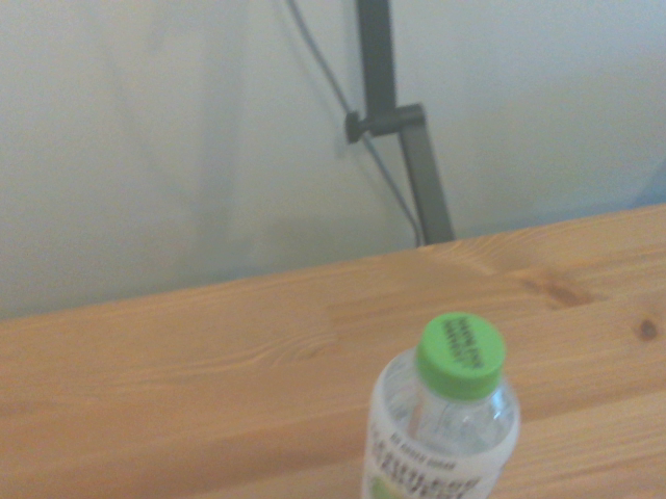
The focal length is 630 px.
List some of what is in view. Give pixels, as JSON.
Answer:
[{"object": "water bottle", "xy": [454, 400]}]

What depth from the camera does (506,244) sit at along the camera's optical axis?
0.52 meters

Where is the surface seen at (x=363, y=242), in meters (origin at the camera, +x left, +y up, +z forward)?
(-0.050, 0.021, 0.935)

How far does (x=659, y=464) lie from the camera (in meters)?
0.39

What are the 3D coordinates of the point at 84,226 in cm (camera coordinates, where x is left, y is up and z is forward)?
(30.6, 3.8, 79.0)

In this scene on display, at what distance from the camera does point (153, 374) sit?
433 mm

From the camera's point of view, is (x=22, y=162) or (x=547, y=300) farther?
(x=22, y=162)

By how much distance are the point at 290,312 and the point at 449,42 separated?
411 mm

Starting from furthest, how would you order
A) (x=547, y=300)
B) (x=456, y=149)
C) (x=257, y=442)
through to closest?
(x=456, y=149), (x=547, y=300), (x=257, y=442)

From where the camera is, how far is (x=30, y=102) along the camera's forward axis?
0.65 m

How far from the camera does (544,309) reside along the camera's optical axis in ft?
1.54

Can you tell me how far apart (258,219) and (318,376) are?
0.45 meters

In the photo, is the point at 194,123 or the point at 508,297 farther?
the point at 194,123

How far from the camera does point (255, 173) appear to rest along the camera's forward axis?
2.583ft

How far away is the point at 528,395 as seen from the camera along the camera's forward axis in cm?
42.1

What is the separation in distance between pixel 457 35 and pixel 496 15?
0.05 meters

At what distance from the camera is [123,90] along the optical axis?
26.24 inches

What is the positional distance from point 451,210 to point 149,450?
63.4 centimetres
